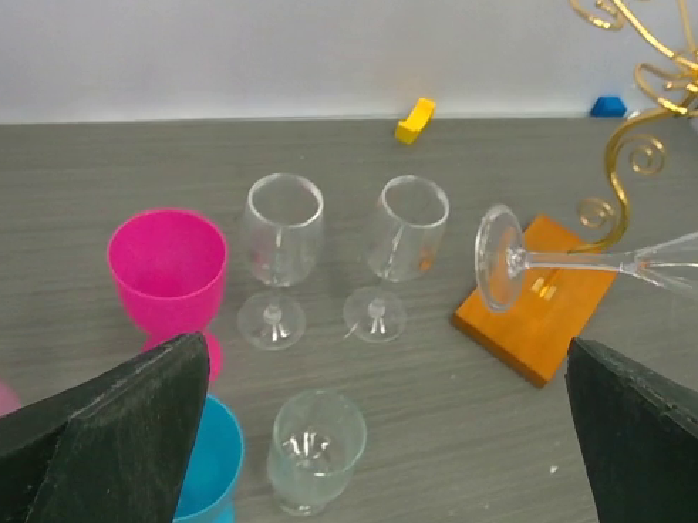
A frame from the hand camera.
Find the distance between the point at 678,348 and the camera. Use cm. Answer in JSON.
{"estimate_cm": 69.1}

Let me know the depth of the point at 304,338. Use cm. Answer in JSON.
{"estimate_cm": 62.3}

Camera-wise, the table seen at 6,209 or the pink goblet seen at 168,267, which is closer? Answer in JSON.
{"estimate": "pink goblet"}

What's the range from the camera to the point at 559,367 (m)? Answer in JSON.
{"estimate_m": 0.646}

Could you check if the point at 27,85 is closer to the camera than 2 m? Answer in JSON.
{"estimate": true}

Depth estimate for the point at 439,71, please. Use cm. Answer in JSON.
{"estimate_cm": 85.2}

